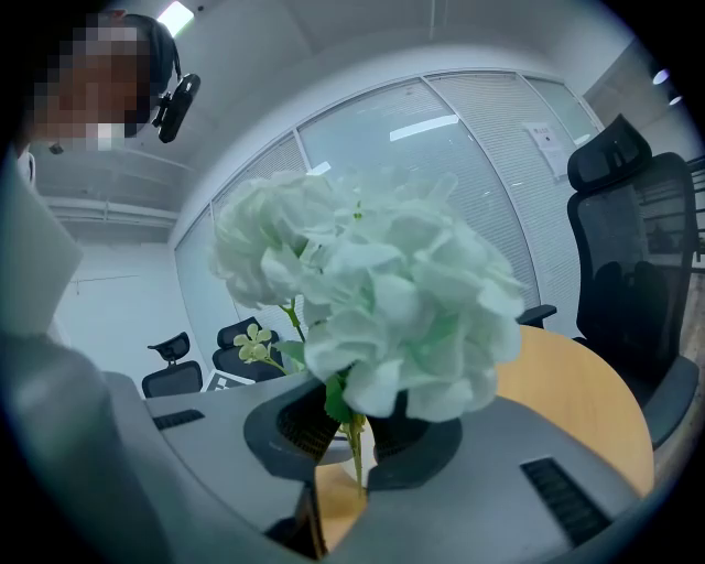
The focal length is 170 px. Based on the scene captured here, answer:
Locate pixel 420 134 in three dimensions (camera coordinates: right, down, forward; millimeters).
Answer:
(402, -908, 795)

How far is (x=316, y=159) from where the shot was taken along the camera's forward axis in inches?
38.12

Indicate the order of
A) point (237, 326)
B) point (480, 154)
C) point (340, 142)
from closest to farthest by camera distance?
1. point (480, 154)
2. point (340, 142)
3. point (237, 326)

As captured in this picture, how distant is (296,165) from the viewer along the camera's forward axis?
3.296 ft

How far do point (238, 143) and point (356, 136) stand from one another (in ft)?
4.02

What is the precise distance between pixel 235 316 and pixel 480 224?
6.201ft

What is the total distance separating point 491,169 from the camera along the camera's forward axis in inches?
27.90

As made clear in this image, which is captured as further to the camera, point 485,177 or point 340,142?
point 340,142

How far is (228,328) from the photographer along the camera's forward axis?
1.01m

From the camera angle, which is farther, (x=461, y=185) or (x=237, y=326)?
(x=237, y=326)

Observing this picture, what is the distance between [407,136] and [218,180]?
1718 mm

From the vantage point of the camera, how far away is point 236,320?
123.2 centimetres

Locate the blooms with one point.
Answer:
(375,292)

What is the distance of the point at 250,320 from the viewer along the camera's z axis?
109.7 centimetres

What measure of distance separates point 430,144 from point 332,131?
66.8cm

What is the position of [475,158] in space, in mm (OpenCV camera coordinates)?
(715, -735, 727)

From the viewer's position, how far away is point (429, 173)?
31.89 inches

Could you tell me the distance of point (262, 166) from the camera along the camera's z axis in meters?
1.08
